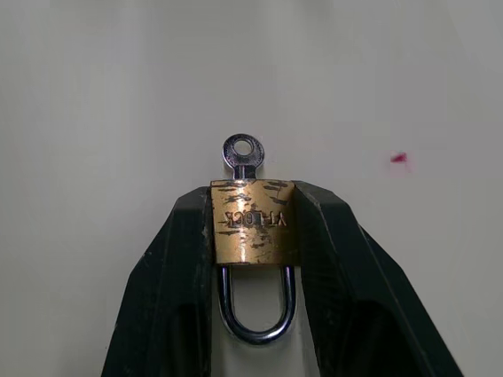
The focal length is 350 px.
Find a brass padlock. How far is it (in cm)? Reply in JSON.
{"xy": [254, 213], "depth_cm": 9.0}
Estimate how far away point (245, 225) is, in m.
0.089
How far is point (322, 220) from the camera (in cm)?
7.4
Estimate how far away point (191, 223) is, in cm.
7.5
